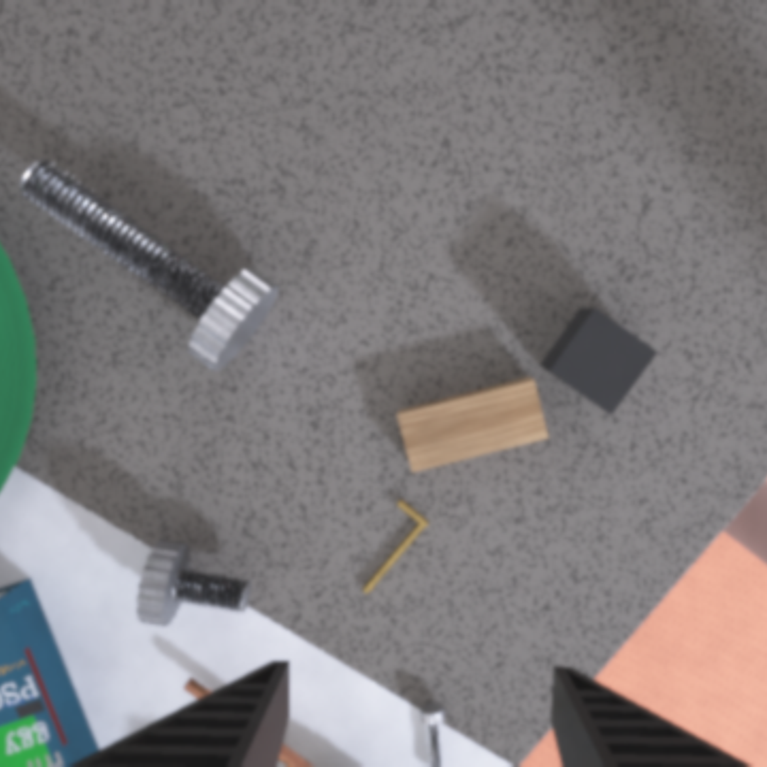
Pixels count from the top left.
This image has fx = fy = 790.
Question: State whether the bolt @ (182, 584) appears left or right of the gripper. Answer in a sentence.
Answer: Compared with the jaws, the bolt @ (182, 584) is off to the left.

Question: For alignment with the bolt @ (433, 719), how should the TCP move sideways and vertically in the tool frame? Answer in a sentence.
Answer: The sideways and vertical offset from the gripper's axis to the bolt @ (433, 719) is 7mm to the right and 123mm down.

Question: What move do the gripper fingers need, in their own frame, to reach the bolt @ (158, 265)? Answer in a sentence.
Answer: The end effector reaches the bolt @ (158, 265) with its fingertips after moving 114mm to the left, 96mm up and 194mm forward.

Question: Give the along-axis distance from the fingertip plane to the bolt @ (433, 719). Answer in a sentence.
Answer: To be level with the bolt @ (433, 719), the gripper must still advance 208mm.

